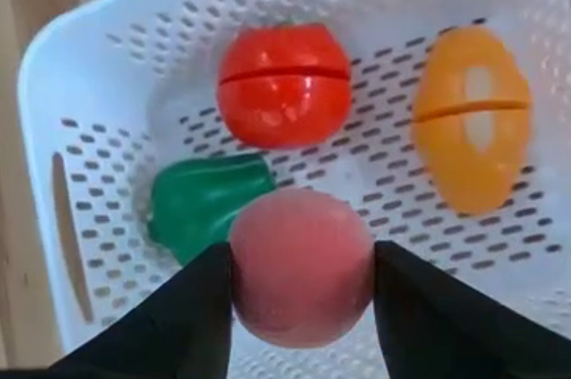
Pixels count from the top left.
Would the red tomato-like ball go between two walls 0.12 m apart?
Yes
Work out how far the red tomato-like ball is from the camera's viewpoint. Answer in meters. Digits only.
0.190
